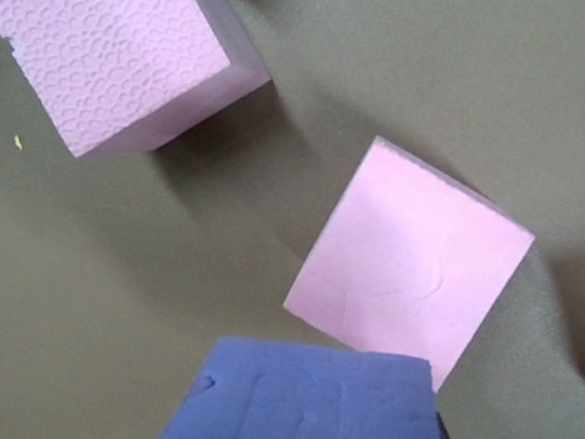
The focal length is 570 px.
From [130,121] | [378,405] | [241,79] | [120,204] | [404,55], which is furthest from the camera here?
[120,204]

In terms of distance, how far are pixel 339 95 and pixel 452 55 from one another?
48 mm

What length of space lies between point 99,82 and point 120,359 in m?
0.14

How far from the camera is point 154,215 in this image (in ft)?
0.83

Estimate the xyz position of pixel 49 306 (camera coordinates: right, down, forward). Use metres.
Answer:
(-0.109, 0.040, 0.269)

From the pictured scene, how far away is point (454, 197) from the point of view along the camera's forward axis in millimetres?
177

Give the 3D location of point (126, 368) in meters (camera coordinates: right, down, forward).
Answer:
(-0.076, 0.069, 0.268)

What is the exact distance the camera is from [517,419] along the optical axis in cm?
24.6

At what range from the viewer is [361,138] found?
0.24m

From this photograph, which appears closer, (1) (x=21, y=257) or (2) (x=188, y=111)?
(2) (x=188, y=111)

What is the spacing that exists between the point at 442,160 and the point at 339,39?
2.53 inches

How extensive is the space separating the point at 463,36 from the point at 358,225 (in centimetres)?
9.7

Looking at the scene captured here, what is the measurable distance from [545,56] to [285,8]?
4.14 inches

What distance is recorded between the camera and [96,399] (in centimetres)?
27.3

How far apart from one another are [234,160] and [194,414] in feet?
0.45

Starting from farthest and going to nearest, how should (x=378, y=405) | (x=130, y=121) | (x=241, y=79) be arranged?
1. (x=241, y=79)
2. (x=130, y=121)
3. (x=378, y=405)

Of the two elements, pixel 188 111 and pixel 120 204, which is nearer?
pixel 188 111

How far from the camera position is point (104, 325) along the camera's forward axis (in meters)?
0.27

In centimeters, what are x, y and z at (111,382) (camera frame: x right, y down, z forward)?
(-8.3, 7.5, 27.0)

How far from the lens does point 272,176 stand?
244 millimetres

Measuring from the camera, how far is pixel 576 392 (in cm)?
24.0

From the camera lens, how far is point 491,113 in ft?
0.74

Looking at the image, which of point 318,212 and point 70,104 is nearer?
point 70,104
